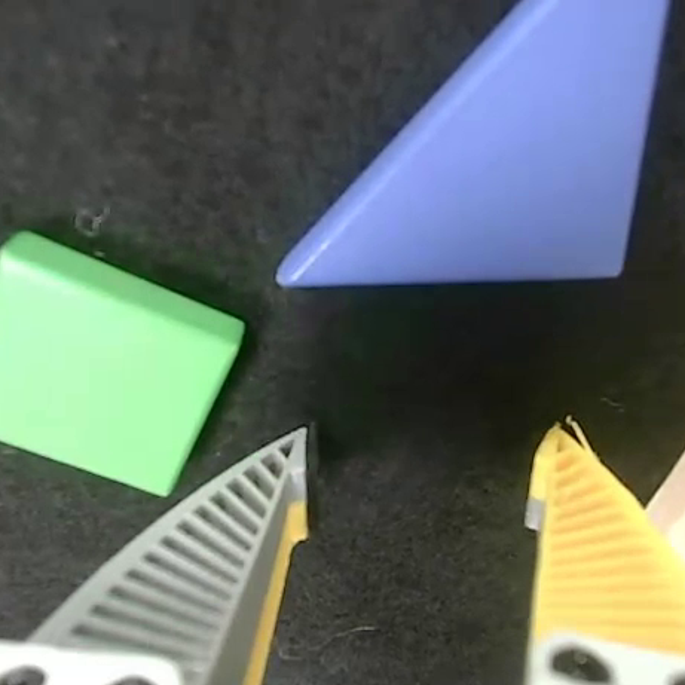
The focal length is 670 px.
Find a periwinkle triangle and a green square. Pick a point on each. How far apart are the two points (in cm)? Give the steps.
Periwinkle triangle: at (511, 170), depth ≈ 8.6 cm
Green square: at (103, 361), depth ≈ 10.2 cm
Gap across the image ≈ 6.3 cm
Depth gap = 10.2 − 8.6 = 1.6 cm
Total distance = √(gap across the image² + depth gap²) = √(6.3² + 1.6²) = 6.5 cm
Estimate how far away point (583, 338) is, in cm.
10.8
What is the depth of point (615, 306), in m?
0.10
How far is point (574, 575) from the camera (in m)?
0.09
